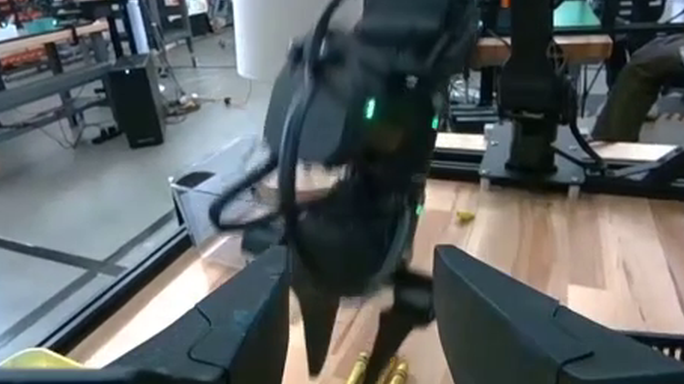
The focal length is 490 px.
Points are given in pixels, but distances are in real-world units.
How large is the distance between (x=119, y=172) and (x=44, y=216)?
61.3cm

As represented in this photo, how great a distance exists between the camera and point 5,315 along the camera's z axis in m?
1.89

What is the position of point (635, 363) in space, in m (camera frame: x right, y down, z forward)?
(0.035, 0.021, 0.060)

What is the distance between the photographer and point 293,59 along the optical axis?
0.28 m

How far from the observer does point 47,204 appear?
2801 mm

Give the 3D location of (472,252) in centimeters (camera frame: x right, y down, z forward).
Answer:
(14.1, 6.6, 54.0)

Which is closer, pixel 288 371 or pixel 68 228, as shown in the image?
pixel 288 371

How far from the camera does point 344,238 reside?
10.79 inches

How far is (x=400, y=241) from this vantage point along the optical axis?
12.00 inches

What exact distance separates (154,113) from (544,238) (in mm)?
3473

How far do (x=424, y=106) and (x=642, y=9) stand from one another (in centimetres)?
192.6

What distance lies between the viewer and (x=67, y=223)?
8.415 feet

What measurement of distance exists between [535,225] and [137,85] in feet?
11.38

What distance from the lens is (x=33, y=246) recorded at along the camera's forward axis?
7.762 feet

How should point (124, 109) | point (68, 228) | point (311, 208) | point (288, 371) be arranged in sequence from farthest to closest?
point (124, 109)
point (68, 228)
point (288, 371)
point (311, 208)

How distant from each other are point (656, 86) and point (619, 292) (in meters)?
1.52

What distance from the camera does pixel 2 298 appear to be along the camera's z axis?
1.99 meters

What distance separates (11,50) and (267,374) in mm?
3716

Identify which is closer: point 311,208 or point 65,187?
point 311,208

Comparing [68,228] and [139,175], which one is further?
[139,175]

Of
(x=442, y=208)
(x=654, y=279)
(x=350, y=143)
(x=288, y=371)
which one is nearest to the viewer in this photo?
(x=350, y=143)

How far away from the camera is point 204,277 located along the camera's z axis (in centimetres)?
52.7

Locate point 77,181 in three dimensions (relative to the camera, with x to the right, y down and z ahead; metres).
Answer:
(-1.716, -0.068, 3.078)
